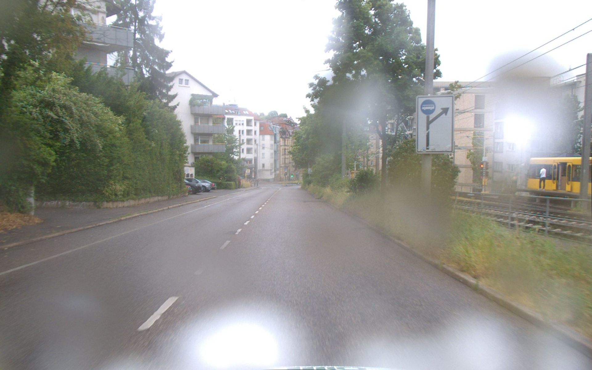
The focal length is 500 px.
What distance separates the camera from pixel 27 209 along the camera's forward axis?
17.1m

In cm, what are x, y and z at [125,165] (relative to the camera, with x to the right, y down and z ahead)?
(-897, -78, 2541)

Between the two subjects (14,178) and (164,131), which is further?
(164,131)

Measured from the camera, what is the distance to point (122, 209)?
23.0m

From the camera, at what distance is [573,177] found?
3663 centimetres

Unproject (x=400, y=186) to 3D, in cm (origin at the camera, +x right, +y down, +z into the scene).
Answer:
(289, 13, 1436)

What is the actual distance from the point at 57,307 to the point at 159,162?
26.3m

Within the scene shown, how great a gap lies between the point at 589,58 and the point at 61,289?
90.6ft

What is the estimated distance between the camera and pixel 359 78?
66.3 ft

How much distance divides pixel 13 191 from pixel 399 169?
40.9 feet

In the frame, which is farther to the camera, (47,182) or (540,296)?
(47,182)

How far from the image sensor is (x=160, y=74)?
44.0 meters

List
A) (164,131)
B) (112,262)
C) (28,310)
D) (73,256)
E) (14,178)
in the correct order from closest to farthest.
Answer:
1. (28,310)
2. (112,262)
3. (73,256)
4. (14,178)
5. (164,131)

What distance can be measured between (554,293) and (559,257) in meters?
0.72

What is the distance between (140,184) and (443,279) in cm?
2264

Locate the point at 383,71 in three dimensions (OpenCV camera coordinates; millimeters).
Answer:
(3173, -4042, 19208)

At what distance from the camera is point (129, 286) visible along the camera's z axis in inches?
276

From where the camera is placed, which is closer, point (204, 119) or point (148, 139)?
point (148, 139)

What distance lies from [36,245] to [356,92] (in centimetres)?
1125

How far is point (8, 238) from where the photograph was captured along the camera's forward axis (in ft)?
41.9

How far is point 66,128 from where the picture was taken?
2167cm

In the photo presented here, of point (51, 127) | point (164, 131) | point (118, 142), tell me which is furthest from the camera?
point (164, 131)

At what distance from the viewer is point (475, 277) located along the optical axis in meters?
7.72
